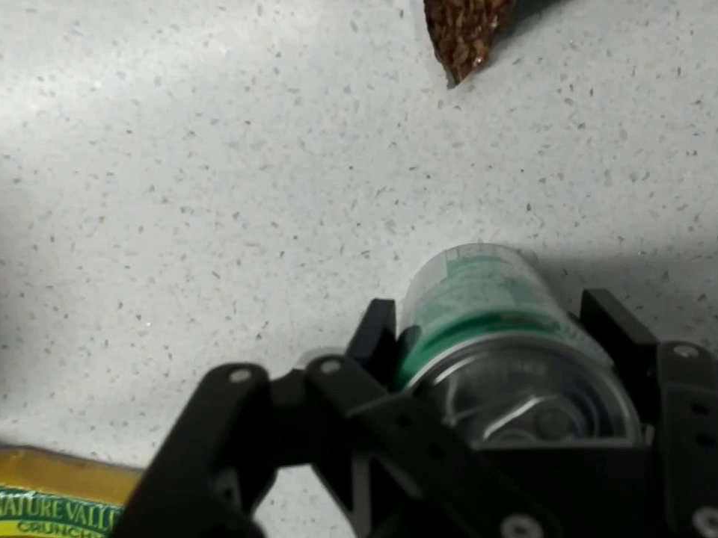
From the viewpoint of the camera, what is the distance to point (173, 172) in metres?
0.213

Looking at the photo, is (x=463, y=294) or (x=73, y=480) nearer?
(x=463, y=294)

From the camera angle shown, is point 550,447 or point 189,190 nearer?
point 550,447

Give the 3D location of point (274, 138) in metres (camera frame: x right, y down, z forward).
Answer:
(-0.031, -0.049, 0.206)

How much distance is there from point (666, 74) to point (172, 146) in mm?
180

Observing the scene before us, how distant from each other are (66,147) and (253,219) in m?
0.077

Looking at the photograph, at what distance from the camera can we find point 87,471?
23.2 centimetres

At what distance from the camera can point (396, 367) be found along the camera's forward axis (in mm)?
131

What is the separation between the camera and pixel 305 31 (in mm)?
198

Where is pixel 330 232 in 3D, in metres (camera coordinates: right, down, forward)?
(-0.011, -0.014, 0.210)

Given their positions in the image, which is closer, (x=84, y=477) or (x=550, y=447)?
(x=550, y=447)

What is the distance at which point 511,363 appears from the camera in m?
0.116

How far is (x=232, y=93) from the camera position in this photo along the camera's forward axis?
0.673 feet

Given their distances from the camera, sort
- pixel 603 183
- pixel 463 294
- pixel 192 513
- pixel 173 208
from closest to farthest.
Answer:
pixel 192 513
pixel 463 294
pixel 603 183
pixel 173 208

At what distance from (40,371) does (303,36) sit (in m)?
0.175

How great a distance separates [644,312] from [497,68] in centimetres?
10.5

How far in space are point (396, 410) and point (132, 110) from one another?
169mm

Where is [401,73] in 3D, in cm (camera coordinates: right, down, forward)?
(1.5, -7.0, 19.6)

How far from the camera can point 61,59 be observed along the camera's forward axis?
211 millimetres

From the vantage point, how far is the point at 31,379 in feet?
0.781

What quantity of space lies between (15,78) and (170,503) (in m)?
0.197

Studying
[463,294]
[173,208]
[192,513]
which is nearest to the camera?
[192,513]

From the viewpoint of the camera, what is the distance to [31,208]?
224 millimetres
